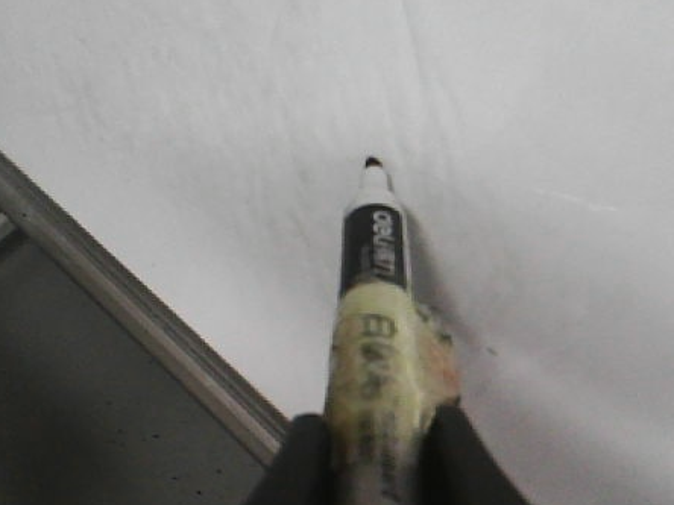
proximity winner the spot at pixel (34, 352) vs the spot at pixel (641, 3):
the spot at pixel (641, 3)
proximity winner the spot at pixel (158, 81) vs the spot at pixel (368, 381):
the spot at pixel (368, 381)
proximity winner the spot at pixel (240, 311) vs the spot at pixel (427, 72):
the spot at pixel (427, 72)
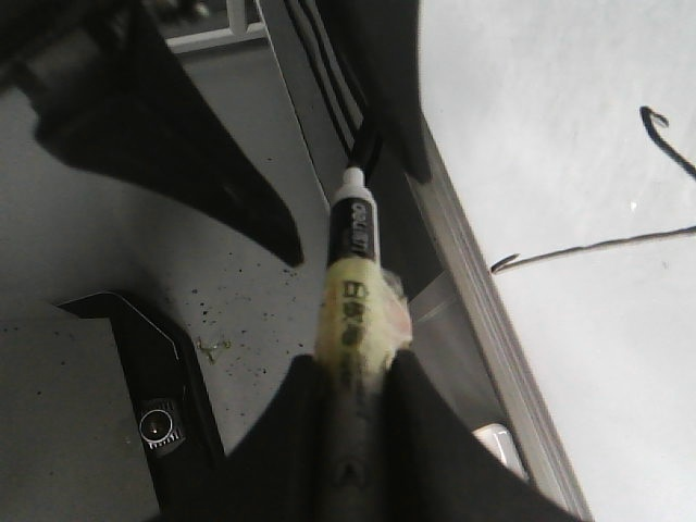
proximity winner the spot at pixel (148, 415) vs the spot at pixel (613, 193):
the spot at pixel (613, 193)
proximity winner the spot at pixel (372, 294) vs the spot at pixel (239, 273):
the spot at pixel (372, 294)
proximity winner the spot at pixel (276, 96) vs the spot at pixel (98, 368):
the spot at pixel (98, 368)
